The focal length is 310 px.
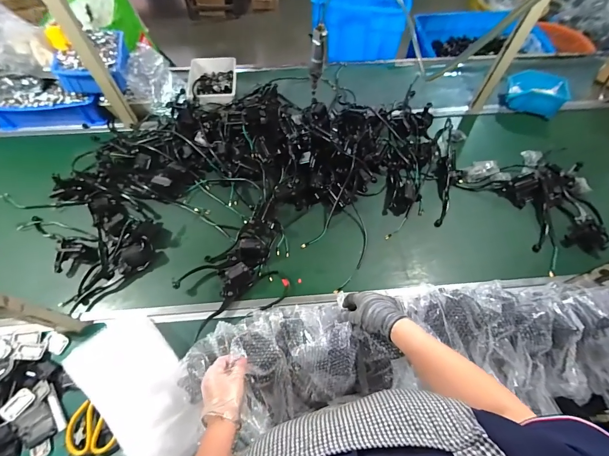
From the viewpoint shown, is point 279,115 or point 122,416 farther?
point 279,115

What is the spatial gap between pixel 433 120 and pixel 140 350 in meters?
1.081

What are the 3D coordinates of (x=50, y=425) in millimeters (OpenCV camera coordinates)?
(-521, 405, 642)

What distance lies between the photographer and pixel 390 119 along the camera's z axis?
1.056 m

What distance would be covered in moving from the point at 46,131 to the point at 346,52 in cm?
118.7

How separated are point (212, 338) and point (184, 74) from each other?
88.1 cm

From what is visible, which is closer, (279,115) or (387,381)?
(387,381)

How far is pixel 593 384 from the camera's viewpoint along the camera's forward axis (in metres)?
0.651

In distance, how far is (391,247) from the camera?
866 millimetres

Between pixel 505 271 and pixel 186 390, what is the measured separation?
2.901 ft

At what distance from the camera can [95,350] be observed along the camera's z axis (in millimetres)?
644

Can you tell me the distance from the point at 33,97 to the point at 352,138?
974 millimetres

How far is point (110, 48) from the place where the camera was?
0.960 meters

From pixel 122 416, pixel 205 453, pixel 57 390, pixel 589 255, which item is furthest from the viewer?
pixel 589 255

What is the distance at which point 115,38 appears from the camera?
1.008 m

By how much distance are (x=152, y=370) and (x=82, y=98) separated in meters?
0.861

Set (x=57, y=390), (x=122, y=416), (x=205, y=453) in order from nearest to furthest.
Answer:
(x=205, y=453)
(x=122, y=416)
(x=57, y=390)

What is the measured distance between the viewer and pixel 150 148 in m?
0.948

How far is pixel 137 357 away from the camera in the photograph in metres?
0.653

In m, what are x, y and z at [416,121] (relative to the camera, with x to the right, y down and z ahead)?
(0.361, -0.344, 1.008)

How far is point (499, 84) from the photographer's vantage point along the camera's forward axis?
1.141 meters

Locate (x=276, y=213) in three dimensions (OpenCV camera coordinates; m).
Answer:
(-0.082, -0.041, 0.905)

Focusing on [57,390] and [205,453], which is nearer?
[205,453]
